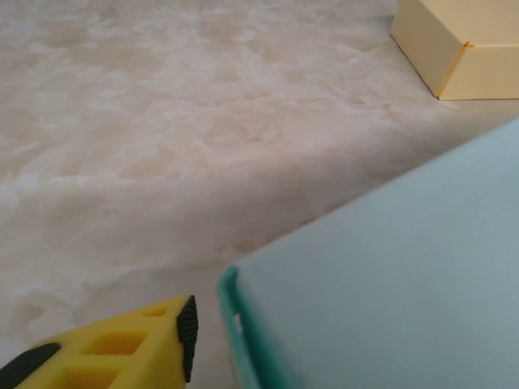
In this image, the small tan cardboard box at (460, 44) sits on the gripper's right.
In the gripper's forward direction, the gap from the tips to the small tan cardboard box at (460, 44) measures 16.3 cm.
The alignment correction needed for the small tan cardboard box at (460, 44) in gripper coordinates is 13.4 cm to the right and 7.1 cm up.
